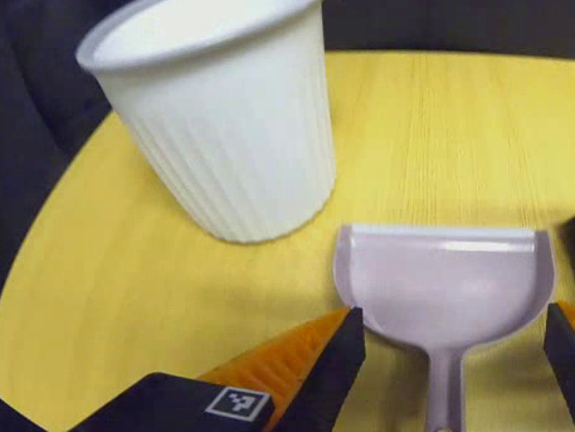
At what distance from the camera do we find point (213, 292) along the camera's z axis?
350 millimetres

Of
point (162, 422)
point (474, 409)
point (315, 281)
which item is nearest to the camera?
point (162, 422)

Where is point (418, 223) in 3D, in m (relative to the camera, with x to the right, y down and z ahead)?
(0.114, 0.008, 0.339)

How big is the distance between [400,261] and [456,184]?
117mm

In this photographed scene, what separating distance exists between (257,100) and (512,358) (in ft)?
0.860

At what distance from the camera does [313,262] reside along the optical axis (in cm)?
34.5

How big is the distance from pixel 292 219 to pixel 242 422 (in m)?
0.270

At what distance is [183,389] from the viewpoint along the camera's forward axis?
0.314ft

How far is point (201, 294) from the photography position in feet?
1.156

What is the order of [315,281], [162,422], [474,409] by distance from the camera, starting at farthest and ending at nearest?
[315,281], [474,409], [162,422]

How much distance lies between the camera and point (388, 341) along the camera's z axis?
274mm

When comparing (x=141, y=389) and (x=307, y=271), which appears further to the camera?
(x=307, y=271)

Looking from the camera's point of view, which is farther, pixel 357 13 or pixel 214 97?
pixel 357 13

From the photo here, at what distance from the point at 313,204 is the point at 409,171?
0.111 meters

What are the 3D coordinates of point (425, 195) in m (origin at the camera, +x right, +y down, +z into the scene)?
(0.129, -0.021, 0.360)

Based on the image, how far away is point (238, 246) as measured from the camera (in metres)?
0.375

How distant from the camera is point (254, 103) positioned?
0.241 metres

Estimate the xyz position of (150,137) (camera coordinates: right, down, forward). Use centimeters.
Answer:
(-9.7, -5.5, 26.1)

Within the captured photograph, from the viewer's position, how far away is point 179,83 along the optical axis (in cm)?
21.5

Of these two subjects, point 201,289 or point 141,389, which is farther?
point 201,289

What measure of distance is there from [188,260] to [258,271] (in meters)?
0.076

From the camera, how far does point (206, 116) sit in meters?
0.240

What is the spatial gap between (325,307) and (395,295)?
0.058 m
